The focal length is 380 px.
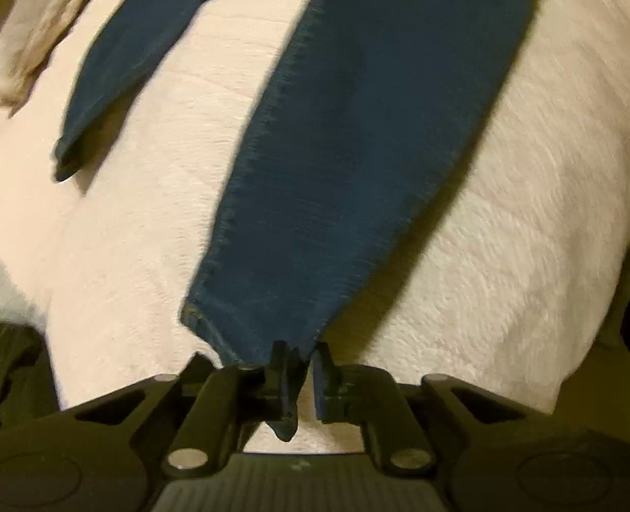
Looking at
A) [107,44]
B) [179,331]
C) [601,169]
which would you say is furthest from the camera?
[107,44]

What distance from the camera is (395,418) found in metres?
0.076

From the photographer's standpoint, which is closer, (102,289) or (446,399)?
(446,399)

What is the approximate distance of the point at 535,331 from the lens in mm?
155

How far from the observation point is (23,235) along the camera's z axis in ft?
1.352

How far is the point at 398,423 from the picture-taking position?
74 millimetres

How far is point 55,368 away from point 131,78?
0.310m

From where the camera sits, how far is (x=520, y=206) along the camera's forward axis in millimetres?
163

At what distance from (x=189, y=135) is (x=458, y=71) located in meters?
0.199

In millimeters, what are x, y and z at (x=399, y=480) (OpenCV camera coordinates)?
(15, 38, 56)

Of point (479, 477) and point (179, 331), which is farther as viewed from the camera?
point (179, 331)

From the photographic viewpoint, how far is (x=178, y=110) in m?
0.290

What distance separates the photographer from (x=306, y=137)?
0.204m

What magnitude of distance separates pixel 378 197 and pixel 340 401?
112mm

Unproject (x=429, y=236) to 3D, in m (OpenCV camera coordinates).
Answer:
(0.056, -0.010, 0.181)

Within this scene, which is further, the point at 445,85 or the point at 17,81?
the point at 17,81

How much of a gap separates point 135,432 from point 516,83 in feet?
0.712

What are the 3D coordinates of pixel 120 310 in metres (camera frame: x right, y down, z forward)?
(-0.156, 0.043, 0.278)

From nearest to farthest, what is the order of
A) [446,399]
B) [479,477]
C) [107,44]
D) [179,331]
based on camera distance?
[479,477] < [446,399] < [179,331] < [107,44]

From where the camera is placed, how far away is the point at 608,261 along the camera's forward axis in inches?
5.89

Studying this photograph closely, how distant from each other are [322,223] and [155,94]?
0.767ft

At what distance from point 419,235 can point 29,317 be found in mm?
445

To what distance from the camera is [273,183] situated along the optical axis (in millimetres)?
208
